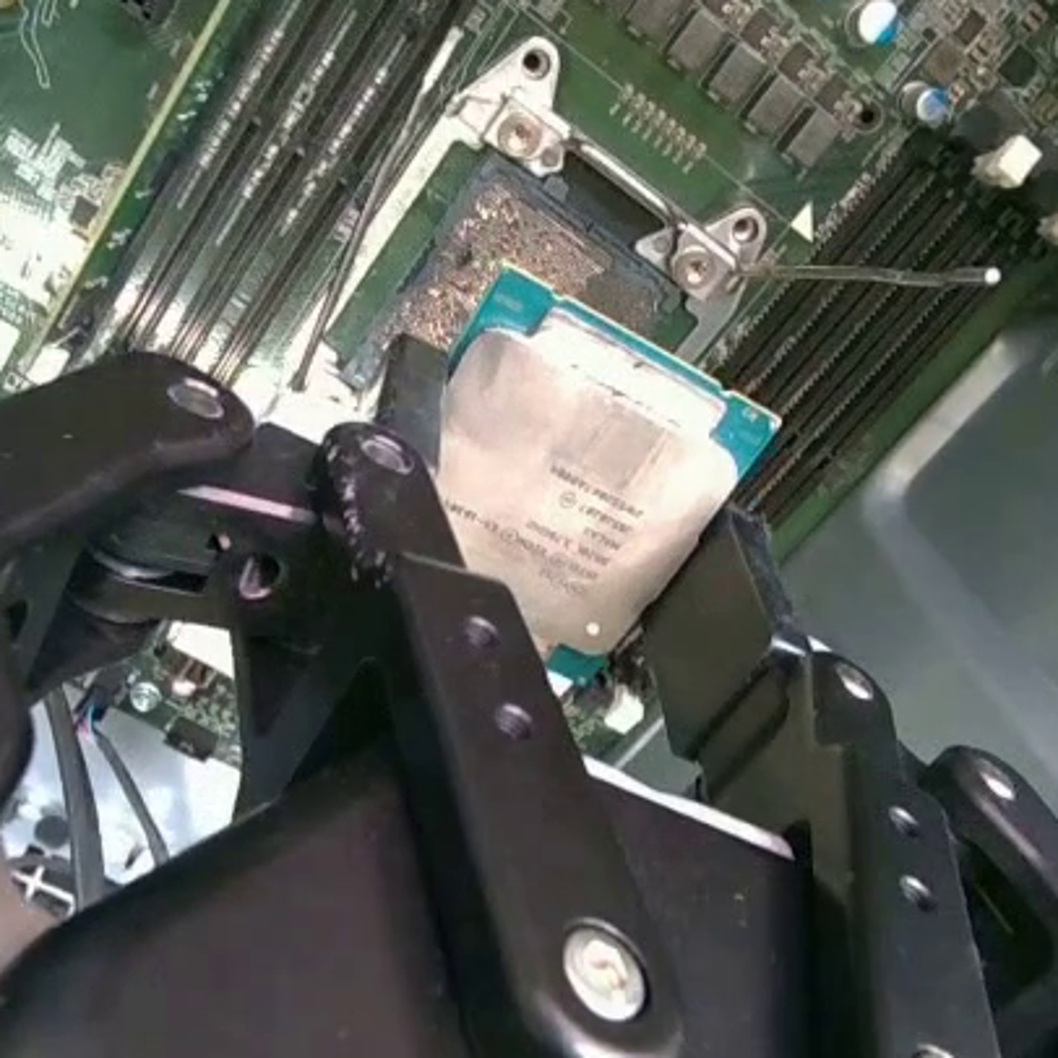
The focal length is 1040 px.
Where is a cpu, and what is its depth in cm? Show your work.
Position in the image: (611, 478)
Endpoints: (440, 409), (687, 556)
Size in pixels = √((687 - 440)² + (556 - 409)²) = 287 px
Physical size ≈ 4.2 cm
Depth = focal length · physical size / size in pixels = 1040 · 4.2 / 287 = 15.2 cm
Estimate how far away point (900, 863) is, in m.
0.090
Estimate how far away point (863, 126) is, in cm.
21.4
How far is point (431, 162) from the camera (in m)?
0.214
